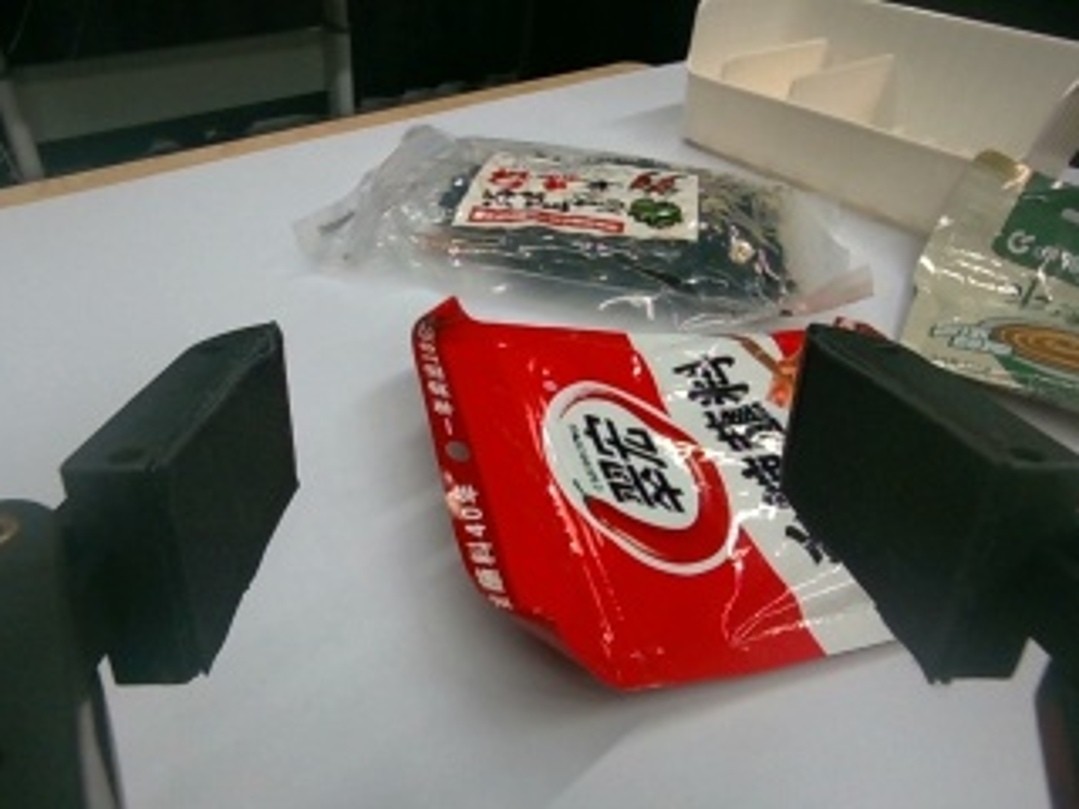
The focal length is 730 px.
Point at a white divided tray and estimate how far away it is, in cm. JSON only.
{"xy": [854, 92], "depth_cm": 50.5}
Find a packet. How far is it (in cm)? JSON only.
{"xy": [635, 547], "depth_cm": 22.2}
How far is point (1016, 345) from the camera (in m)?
0.320
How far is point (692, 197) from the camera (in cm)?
38.6
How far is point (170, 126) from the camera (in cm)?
172.0
